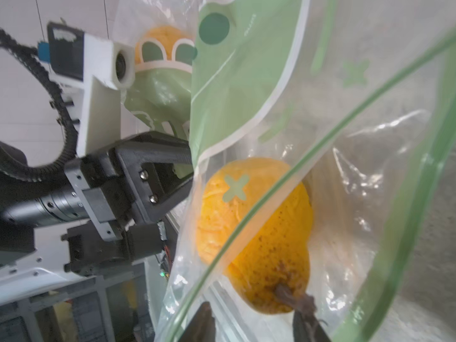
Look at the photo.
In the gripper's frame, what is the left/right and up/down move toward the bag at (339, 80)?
right 1.6 in, up 3.3 in

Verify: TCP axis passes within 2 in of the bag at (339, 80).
no

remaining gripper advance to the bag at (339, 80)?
~2.1 in

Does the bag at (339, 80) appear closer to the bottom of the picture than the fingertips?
no

